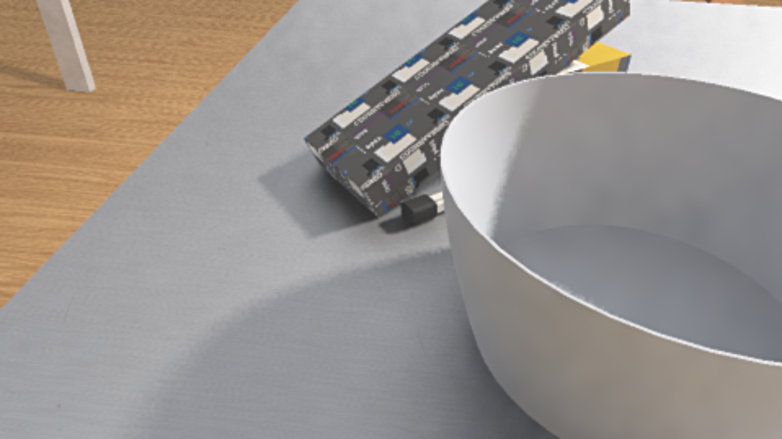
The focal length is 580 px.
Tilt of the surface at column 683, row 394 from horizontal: 80 deg
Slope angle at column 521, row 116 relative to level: 81 deg
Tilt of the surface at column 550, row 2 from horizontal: 24 deg
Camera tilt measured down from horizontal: 36 deg
